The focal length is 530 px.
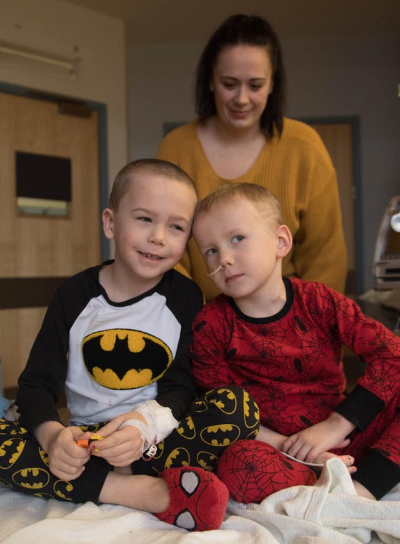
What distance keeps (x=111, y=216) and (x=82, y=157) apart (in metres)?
2.89

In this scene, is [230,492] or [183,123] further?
[183,123]

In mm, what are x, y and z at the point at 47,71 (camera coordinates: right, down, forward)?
(-1069, -1399, 3738)

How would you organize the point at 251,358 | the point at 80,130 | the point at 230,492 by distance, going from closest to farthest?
the point at 230,492
the point at 251,358
the point at 80,130

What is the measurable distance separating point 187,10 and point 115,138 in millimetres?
1089

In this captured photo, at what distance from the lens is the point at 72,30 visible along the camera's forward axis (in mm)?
3846

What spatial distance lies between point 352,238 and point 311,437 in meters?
3.94

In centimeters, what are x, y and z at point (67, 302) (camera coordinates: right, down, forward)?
(-32, 7, 128)

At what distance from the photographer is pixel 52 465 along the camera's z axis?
0.98 m

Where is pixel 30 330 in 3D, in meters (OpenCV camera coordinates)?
(-1.18, 0.41, 3.74)

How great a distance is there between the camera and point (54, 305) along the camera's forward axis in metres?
1.28

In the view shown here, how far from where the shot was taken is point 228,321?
4.13 feet

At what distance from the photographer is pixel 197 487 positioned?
927 mm

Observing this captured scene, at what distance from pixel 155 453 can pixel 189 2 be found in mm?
3619

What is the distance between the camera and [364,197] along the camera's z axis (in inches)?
189

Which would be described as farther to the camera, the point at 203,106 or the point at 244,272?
the point at 203,106

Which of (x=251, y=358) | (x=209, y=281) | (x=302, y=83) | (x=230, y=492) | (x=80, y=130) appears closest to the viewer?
(x=230, y=492)

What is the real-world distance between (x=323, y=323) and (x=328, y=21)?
386 centimetres

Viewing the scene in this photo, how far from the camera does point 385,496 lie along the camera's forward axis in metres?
1.04

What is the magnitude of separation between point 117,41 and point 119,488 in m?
3.79

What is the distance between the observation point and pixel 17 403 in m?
1.18

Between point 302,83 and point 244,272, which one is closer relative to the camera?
point 244,272

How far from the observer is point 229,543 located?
854 mm
